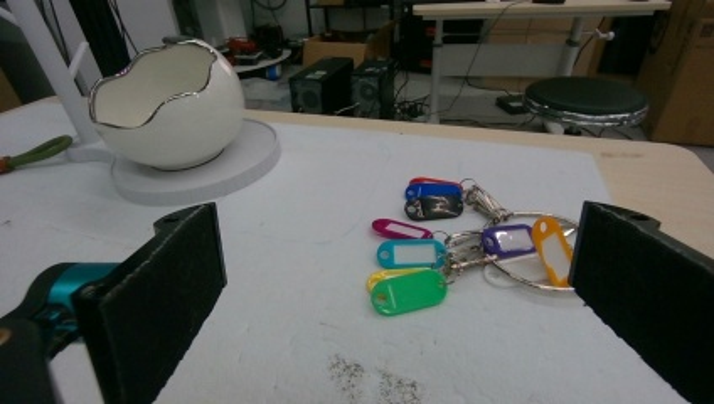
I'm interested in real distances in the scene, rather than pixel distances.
[INFO] measured distance point 142,54 to point 709,241: 20.7 inches.
[INFO] depth to point 142,54: 14.4 inches.
[INFO] point 393,19 distance to camera: 102.1 inches.
[INFO] point 383,175 distance to camera: 13.6 inches.
[INFO] point 416,51 depth from viewpoint: 104.4 inches.
[INFO] point-to-point distance point 383,175–point 595,175: 7.6 inches.
